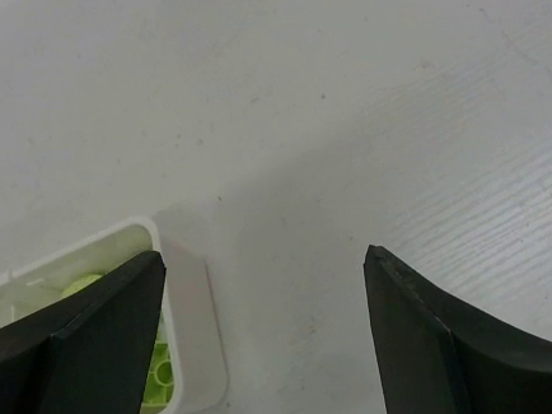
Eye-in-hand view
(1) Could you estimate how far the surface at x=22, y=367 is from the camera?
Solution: 7.1 cm
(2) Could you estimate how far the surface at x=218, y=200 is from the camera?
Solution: 30.9 cm
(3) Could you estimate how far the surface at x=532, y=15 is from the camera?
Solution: 25.9 cm
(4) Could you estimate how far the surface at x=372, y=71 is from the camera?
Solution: 29.0 cm
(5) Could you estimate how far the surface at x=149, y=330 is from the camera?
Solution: 13.4 cm
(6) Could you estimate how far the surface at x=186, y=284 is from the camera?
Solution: 25.9 cm
